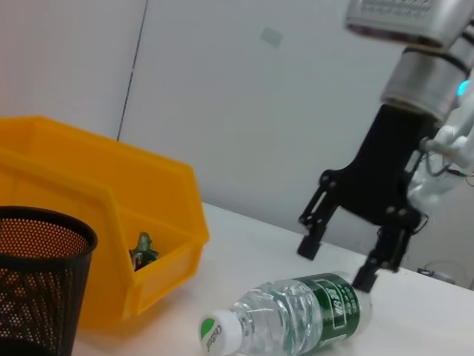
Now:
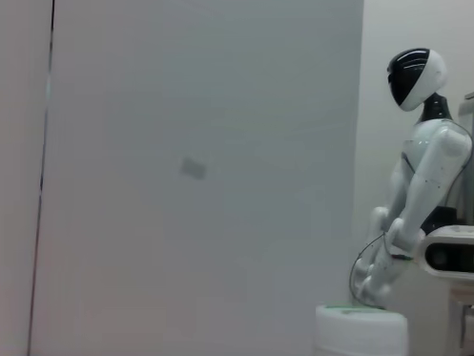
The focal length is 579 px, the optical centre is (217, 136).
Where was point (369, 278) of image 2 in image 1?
[420, 187]
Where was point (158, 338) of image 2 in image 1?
[217, 173]
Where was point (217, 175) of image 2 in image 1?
[291, 47]
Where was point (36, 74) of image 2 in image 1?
out of view
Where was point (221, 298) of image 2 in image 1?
[275, 151]
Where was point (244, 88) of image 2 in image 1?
out of view
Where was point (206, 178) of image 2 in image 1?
[281, 48]
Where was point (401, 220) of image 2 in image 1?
[465, 139]
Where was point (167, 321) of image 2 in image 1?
[227, 161]
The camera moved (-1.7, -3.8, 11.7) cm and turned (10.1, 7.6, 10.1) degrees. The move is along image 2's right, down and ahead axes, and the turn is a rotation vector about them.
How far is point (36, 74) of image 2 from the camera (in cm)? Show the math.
In image 1: out of view, so can't triangulate
Depth by eye ≈ 73.8 cm
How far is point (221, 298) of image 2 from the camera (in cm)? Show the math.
In image 1: (275, 151)
Lens distortion: small
With the camera's turn undone = (275, 151) rotated by (-10.1, -7.6, -10.1) degrees = (209, 250)
Parallax in y = 250 − 298 = -48 px
Pixels from centre = 250 − 136 = 114 px
Depth = (focal length × move down − pixels from centre × move ahead) / parallax = (579 × (-3.8) − 114 × 11.7) / (-48) = (-2200.2 − 1333.8) / (-48) = -3534 / (-48) = 73.6 cm
